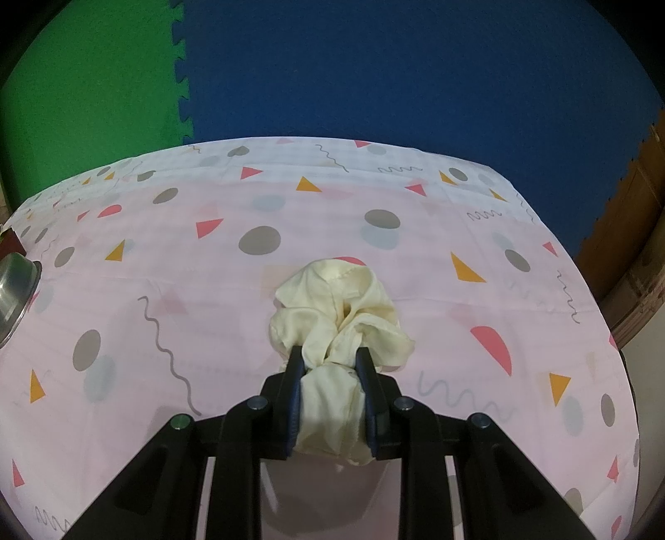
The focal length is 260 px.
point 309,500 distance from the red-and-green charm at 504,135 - Not in view.
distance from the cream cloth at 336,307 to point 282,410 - 62 millimeters.
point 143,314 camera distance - 133 millimeters.
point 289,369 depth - 98 millimeters.
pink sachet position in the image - Not in frame.
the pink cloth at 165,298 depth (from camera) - 144 millimeters.
